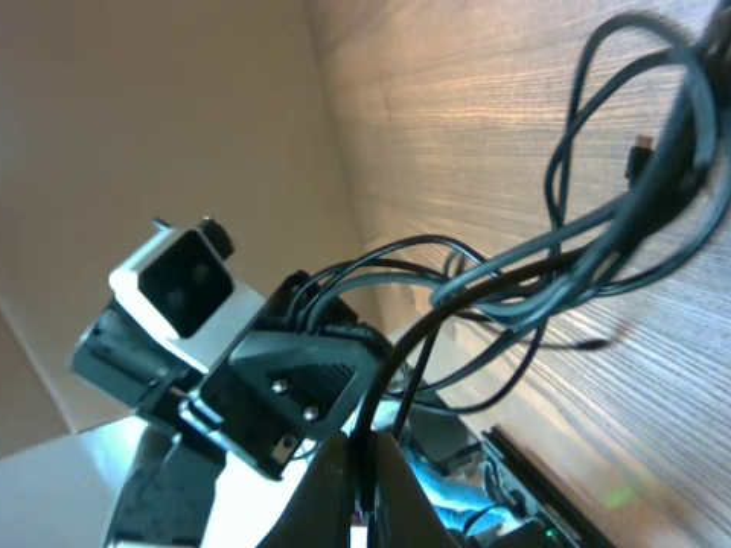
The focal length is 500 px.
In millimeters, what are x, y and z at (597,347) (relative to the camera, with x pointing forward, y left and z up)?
(354, -167, -53)

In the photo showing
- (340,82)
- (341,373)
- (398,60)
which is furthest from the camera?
(340,82)

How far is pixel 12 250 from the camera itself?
74.5cm

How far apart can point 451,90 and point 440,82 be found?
0.019m

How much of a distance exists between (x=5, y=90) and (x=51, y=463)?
2.632 meters

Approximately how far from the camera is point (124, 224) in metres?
0.774

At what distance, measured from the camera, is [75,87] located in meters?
0.699

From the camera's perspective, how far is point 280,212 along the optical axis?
83.6cm

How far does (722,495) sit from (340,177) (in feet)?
2.241

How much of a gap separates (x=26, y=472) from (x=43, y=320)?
2.438m

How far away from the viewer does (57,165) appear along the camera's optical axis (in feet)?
2.372

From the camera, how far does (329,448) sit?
0.271 feet

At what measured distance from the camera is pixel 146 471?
0.977ft

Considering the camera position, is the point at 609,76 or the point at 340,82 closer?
the point at 609,76

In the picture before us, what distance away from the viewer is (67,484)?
8.853 ft

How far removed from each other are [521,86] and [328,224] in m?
0.559

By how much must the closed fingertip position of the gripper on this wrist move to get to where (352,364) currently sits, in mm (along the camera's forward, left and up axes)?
(107, 4, -2)

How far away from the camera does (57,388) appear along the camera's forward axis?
83.4 cm

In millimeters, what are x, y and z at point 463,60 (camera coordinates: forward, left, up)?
(393, -79, 171)

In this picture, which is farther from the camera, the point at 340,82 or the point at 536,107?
the point at 340,82

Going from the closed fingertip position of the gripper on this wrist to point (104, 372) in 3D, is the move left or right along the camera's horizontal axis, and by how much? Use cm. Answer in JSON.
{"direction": "left", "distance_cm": 15.9}

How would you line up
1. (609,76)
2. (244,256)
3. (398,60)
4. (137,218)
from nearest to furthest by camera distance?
(609,76), (398,60), (137,218), (244,256)

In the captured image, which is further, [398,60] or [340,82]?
[340,82]

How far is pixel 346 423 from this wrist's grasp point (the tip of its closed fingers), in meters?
0.143

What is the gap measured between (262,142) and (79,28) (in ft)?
0.953

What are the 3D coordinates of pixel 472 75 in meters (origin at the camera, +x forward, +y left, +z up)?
(0.388, -0.085, 0.156)

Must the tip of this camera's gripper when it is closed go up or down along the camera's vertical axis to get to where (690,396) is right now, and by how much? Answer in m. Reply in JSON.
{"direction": "down", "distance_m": 0.037}
